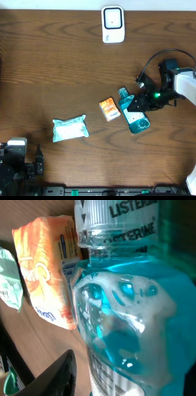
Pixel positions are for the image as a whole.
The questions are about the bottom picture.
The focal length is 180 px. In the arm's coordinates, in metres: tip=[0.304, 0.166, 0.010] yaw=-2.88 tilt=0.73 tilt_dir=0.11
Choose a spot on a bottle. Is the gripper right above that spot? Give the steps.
Bottle: at (134, 309)
Going straight down, the gripper lands at: (116, 362)
Error right in the image ≈ 0.021 m
Error up in the image ≈ 0.041 m
Image right, in the arm's axes = (cos(yaw), sin(yaw)) = (cos(-2.88), sin(-2.88)) = (-0.966, -0.259)
Image up, in the arm's axes = (-sin(yaw), cos(yaw)) = (0.259, -0.966)
Move = error right · image right + error up · image up = 0.021 · (-0.966, -0.259) + 0.041 · (0.259, -0.966) = (-0.010, -0.045) m
Goal = tip + move = (0.304, 0.166) + (-0.010, -0.045) = (0.294, 0.121) m
Length of the move = √((-0.010)² + (-0.045)²) = 0.046 m
Lined up (within 0.02 m)? 0.046 ≥ 0.02, so no
